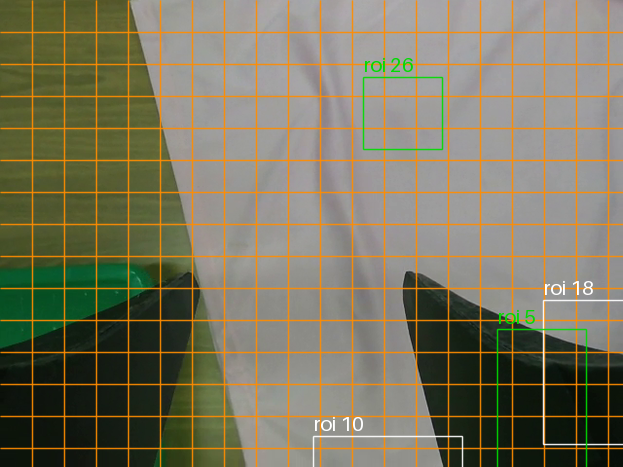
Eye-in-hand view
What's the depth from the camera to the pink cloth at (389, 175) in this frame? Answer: 33.1cm
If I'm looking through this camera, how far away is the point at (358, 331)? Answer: 32.2cm
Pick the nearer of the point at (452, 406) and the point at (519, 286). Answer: The point at (452, 406)
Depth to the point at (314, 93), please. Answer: 33.0cm
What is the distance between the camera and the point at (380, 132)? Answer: 33.2cm
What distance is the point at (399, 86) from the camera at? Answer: 33.5cm
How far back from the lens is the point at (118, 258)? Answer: 31.5cm
